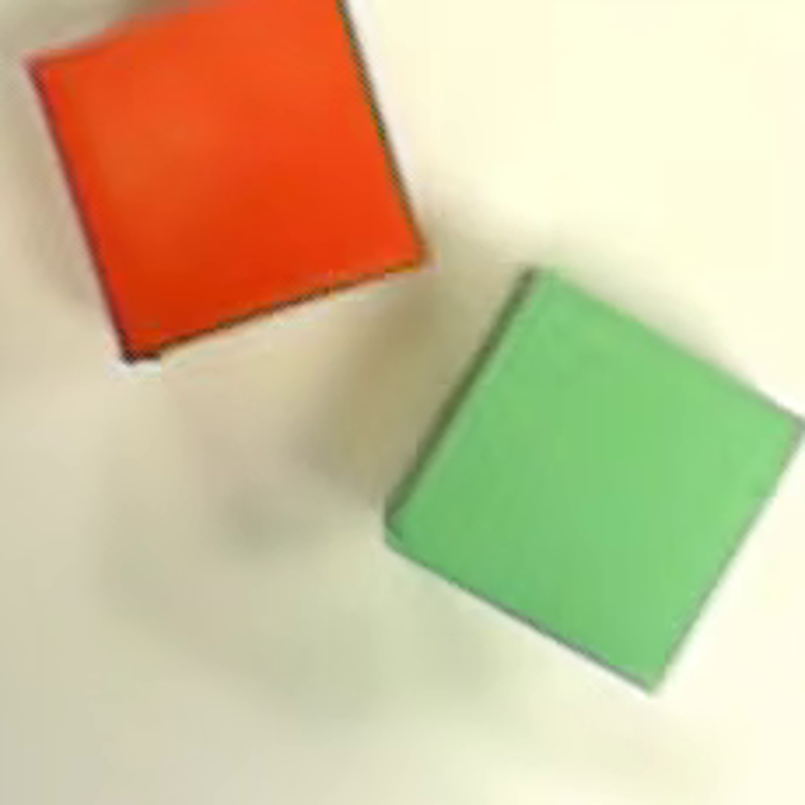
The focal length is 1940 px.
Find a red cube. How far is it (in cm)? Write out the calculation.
Location: (232, 169)
Opposite edges: (179, 8), (279, 306)
Size in pixels = sqrt((279 - 179)**2 + (306 - 8)**2) = 314 px
Actual size ~ 2.2 cm
Depth = focal length * actual size / size in pixels = 1940 * 2.2 / 314 = 13.6 cm
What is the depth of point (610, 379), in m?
0.14
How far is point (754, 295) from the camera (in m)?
0.15
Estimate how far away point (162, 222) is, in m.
0.13
